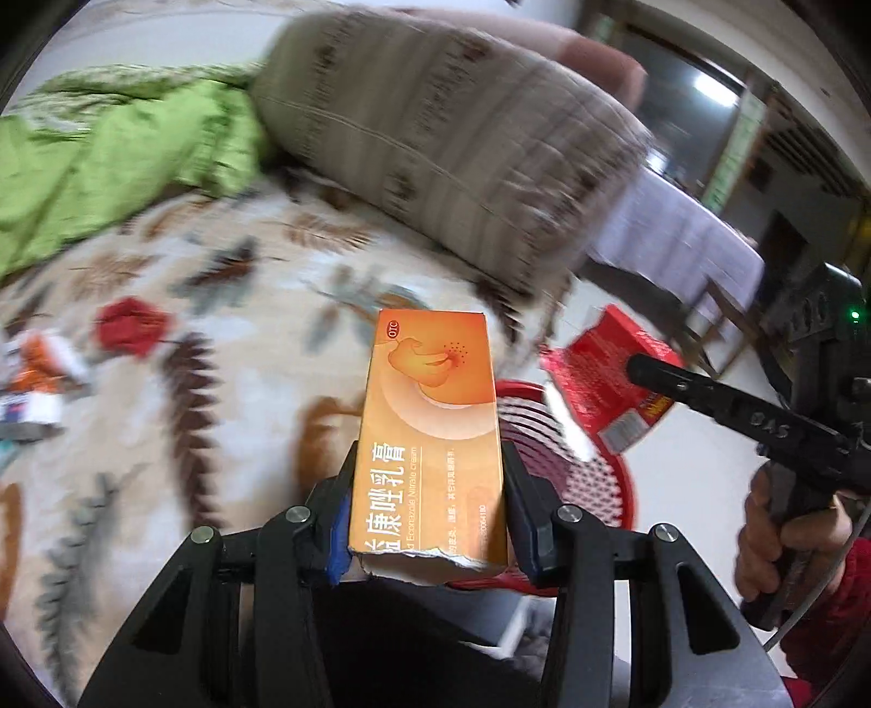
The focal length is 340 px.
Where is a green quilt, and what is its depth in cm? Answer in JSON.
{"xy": [204, 123], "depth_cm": 42.9}
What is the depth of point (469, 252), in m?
0.470
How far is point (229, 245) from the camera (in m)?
0.380
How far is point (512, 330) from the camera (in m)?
0.429
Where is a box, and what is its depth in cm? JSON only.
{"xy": [428, 512], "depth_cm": 8.8}
